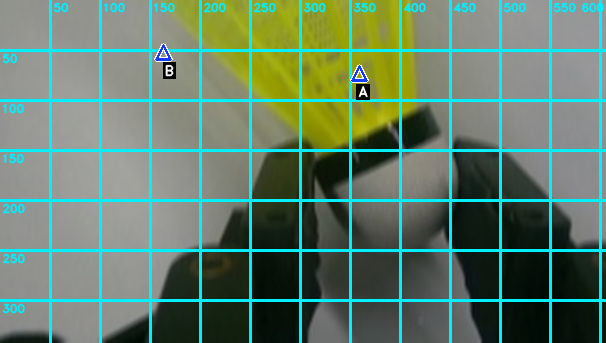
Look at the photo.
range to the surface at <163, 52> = 135 mm
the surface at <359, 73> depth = 76 mm
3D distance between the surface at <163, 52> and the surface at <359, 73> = 77 mm
